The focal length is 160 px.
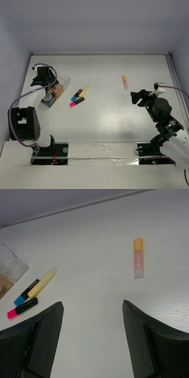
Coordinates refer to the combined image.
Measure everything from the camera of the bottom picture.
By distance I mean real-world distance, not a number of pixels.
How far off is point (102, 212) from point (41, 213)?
1.180 ft

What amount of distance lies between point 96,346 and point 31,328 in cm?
28.3

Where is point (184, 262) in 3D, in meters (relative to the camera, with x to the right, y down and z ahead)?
(0.206, -0.047, 0.348)

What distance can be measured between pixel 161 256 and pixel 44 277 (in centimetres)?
34.7

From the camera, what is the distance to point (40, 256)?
22.80 inches

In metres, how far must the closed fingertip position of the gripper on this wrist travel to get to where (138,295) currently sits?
0.23

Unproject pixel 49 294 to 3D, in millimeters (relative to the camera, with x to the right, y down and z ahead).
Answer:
(-135, 33, 470)

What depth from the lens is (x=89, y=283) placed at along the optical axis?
0.43 m

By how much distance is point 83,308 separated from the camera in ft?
1.31

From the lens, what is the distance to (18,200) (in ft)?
2.35

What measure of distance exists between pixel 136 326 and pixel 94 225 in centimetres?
50.1

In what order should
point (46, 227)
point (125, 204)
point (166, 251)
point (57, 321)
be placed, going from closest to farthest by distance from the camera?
point (57, 321) → point (166, 251) → point (125, 204) → point (46, 227)

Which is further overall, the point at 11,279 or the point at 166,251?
the point at 11,279

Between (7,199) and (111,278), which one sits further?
(7,199)

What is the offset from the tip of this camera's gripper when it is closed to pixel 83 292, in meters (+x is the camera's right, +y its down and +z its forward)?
(-0.028, 0.005, 0.274)

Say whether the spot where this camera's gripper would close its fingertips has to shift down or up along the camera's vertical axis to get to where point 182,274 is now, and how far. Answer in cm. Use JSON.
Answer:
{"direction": "up", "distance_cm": 4.0}

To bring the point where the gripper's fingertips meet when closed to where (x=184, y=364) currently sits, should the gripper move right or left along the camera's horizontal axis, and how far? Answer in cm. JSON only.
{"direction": "right", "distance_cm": 3.1}

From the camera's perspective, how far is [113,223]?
508 millimetres

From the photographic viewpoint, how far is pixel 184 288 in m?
0.32

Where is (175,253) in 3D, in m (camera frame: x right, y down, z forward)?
(0.195, -0.071, 0.367)

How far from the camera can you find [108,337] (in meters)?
0.34

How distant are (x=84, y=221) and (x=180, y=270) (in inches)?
15.04

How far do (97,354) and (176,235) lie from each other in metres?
0.34

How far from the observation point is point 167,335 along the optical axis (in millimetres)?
66

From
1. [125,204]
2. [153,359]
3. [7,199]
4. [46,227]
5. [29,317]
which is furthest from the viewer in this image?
[7,199]

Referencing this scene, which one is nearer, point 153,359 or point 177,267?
point 153,359

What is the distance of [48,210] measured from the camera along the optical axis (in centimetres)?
73.7
